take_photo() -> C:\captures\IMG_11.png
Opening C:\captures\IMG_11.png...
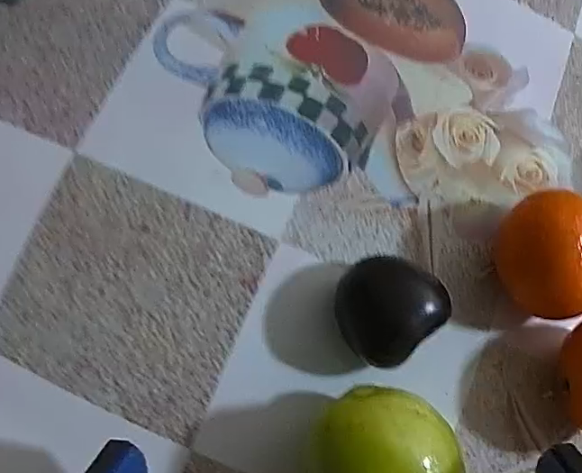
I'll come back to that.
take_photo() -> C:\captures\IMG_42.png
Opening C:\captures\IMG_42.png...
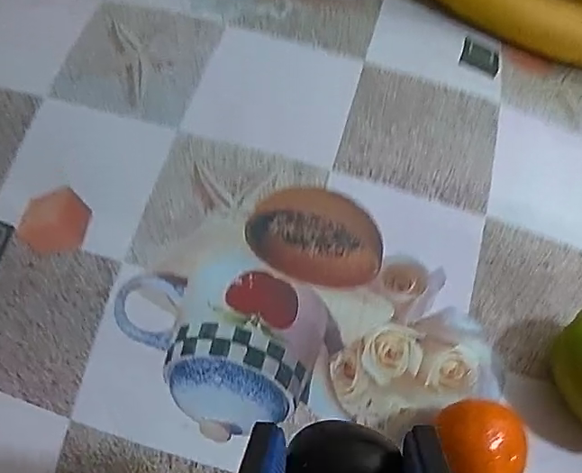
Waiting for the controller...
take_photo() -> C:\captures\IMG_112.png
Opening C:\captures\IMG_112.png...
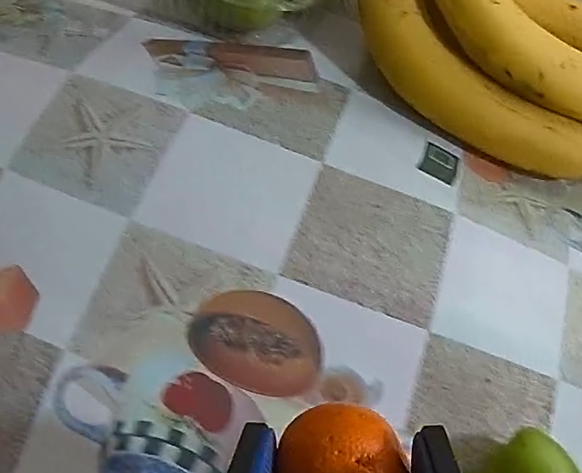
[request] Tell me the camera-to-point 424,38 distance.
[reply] 10.3 inches
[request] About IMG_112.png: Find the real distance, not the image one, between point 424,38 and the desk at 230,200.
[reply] 5.1 inches
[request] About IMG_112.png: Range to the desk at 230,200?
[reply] 9.3 inches
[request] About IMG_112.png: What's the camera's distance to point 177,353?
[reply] 7.9 inches
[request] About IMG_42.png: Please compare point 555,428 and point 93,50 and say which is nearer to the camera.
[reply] point 555,428
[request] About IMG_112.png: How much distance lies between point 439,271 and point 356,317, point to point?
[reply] 1.8 inches
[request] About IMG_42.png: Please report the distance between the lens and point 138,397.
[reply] 7.2 inches
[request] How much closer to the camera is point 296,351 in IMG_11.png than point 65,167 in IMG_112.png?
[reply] 3.4 inches
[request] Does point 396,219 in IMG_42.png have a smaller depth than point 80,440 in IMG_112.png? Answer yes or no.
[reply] no
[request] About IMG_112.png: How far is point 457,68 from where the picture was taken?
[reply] 10.3 inches
